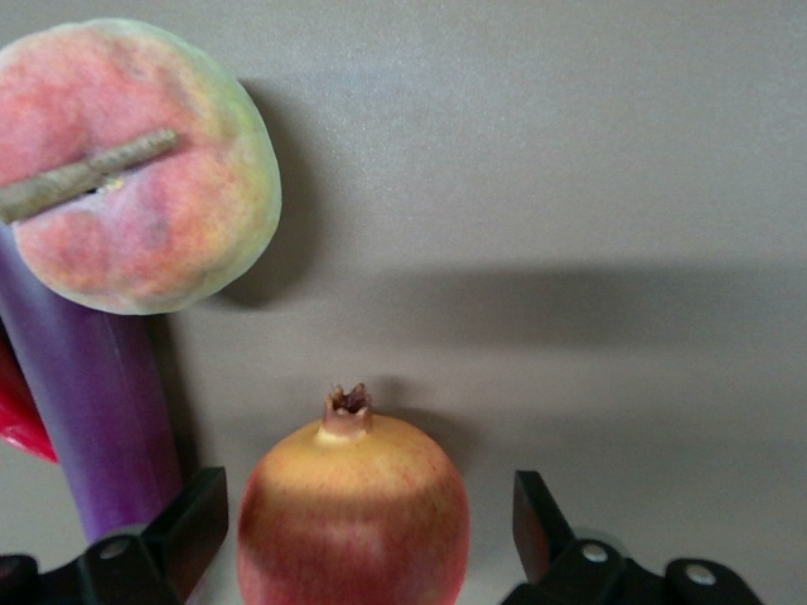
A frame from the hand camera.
The peach at (155, 240) to the right of fingertips? Answer: nope
Toward which side of the frame must the peach at (155, 240) be moved to get to the red chili pepper at (23, 431)? Say left or right. Answer: left
Should the gripper be moved down or up in the picture so that it moves away from the peach at (155, 240)? Answer: down
Okay, so there's the peach at (155, 240). Is the red chili pepper at (23, 431) closer to the camera than that, or farther? Answer: farther
